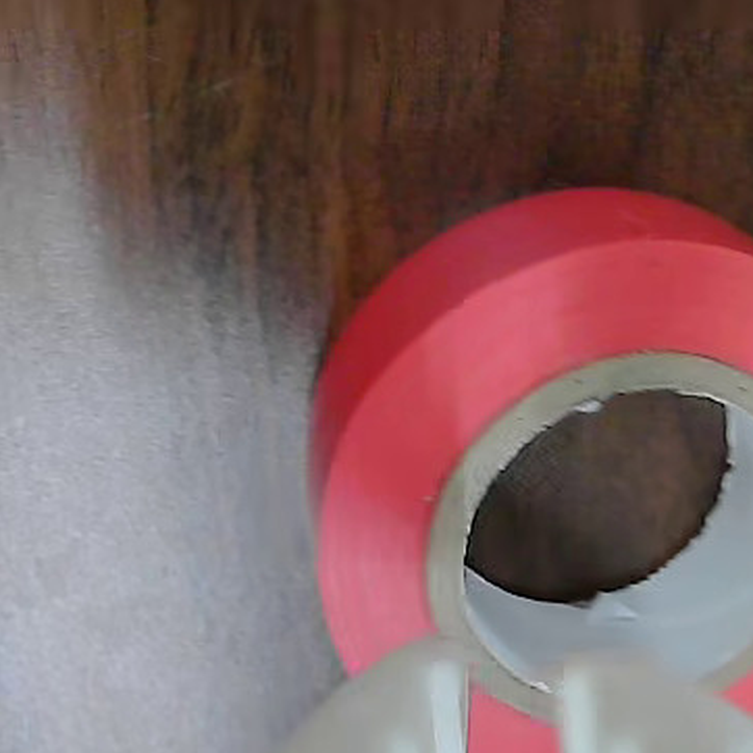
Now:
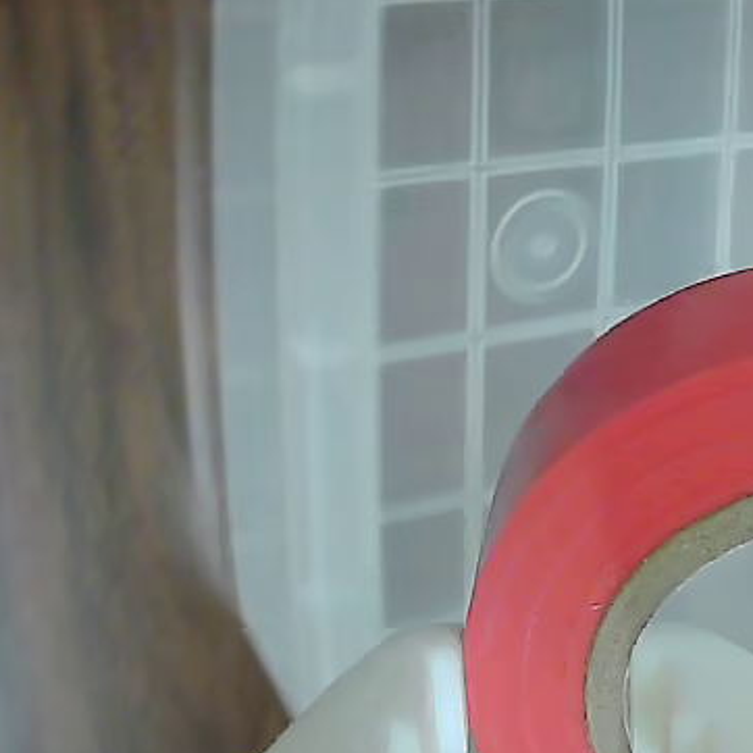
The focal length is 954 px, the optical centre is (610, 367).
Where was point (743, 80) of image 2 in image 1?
out of view
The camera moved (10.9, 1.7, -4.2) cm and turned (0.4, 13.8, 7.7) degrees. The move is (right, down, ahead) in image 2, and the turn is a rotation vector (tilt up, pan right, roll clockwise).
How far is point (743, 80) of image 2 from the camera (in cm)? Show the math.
Match in image 1: out of view, so can't triangulate
Depth by eye ~ 22.9 cm
